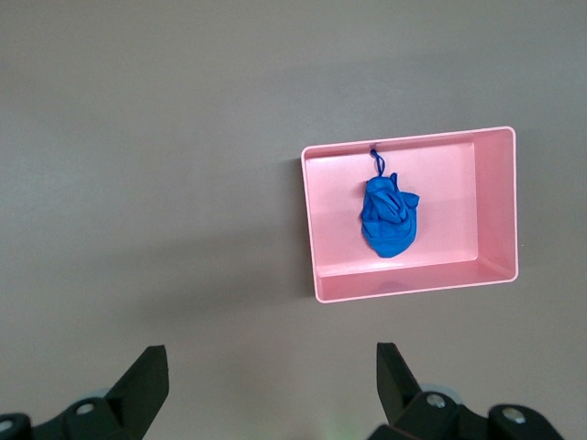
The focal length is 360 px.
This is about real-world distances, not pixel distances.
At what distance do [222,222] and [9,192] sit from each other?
37.1 centimetres

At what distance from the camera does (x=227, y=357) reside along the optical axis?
26.06 inches

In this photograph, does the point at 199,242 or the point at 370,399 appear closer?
the point at 199,242

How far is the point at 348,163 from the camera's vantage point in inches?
24.13

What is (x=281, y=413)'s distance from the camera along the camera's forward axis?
68.1cm

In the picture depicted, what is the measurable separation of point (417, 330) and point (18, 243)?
0.738 m

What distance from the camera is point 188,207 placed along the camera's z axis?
0.618 meters

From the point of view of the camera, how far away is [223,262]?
24.97 inches

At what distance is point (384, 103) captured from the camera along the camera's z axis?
598 mm

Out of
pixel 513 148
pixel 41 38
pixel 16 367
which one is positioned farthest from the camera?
pixel 16 367

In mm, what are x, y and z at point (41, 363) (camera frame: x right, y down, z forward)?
(-475, 266, 657)

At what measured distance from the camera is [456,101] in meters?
0.600

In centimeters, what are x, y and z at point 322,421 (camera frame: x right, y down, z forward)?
(5.2, 38.8, 68.5)

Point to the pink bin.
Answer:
(315, 229)

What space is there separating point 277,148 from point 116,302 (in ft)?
1.320

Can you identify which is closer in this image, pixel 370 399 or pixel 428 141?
pixel 428 141

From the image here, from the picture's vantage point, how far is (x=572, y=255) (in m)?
0.644

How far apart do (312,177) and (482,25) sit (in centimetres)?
37.8
